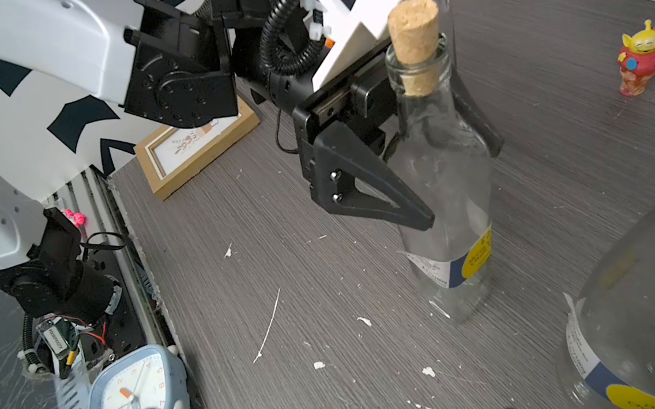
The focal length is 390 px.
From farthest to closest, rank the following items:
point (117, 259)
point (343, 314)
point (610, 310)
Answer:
point (117, 259)
point (343, 314)
point (610, 310)

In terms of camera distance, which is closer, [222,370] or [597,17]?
[222,370]

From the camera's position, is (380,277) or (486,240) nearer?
(486,240)

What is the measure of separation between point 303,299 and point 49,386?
33.2 centimetres

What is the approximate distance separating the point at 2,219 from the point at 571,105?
607mm

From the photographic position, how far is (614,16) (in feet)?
1.623

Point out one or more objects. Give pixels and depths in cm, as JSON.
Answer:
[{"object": "label", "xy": [457, 265], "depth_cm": 27.0}, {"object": "cork", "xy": [411, 30], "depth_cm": 15.7}]

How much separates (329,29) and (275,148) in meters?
0.377

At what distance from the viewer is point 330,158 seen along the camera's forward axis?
22.1cm

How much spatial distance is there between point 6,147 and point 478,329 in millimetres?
744

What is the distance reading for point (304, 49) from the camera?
26.1 cm

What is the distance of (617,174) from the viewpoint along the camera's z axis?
0.379 m

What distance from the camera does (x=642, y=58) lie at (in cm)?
38.3

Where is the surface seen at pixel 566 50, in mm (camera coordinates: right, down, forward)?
(306, -183, 490)

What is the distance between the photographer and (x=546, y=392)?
0.303m

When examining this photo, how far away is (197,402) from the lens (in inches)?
16.42

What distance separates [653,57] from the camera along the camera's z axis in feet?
1.238

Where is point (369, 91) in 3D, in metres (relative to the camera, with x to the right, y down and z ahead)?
(0.025, -0.063, 0.234)
